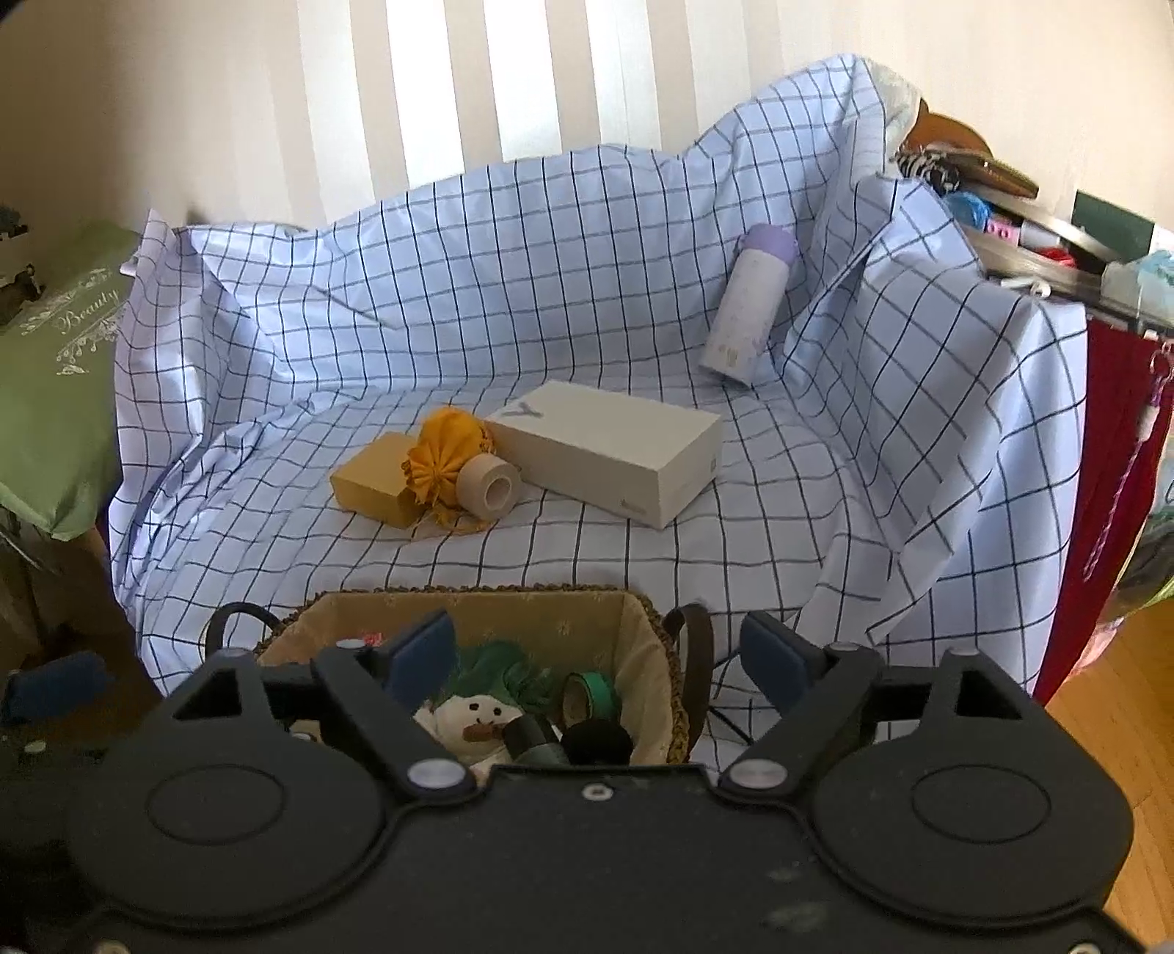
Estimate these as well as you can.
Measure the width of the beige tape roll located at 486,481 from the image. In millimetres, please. 51 millimetres
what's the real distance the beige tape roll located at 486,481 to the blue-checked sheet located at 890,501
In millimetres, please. 305 millimetres
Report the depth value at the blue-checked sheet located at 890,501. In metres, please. 0.371 metres
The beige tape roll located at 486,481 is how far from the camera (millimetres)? 407 millimetres
